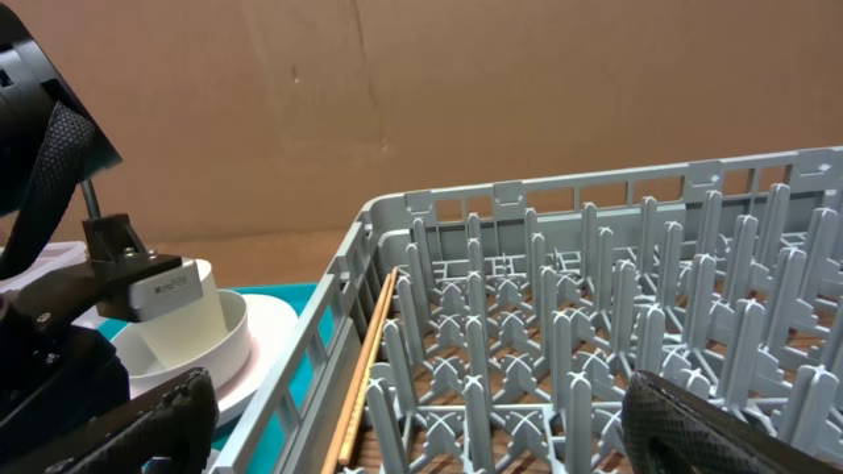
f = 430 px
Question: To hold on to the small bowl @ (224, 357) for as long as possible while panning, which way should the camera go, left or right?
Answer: left

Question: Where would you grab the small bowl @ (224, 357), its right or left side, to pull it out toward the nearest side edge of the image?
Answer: left

